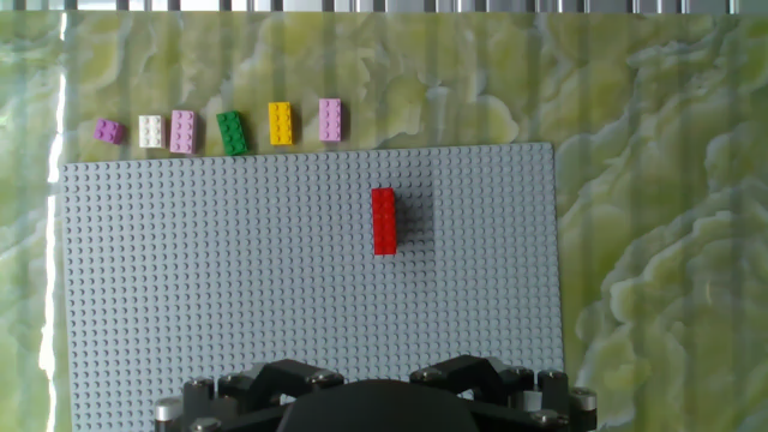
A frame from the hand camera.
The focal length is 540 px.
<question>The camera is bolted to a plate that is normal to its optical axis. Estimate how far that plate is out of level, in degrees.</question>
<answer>Roughly 1°</answer>
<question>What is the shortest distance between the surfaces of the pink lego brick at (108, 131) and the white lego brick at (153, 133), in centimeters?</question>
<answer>Roughly 1.4 cm</answer>
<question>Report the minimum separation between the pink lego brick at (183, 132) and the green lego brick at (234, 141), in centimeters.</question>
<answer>Roughly 1.7 cm</answer>
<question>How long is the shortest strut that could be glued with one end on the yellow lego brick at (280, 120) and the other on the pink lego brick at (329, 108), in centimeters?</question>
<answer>Roughly 2.2 cm</answer>
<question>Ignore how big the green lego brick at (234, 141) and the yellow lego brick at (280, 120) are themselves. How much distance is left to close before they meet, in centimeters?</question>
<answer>Roughly 1.8 cm</answer>
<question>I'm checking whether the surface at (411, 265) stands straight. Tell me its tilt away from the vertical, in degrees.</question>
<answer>Roughly 89°</answer>
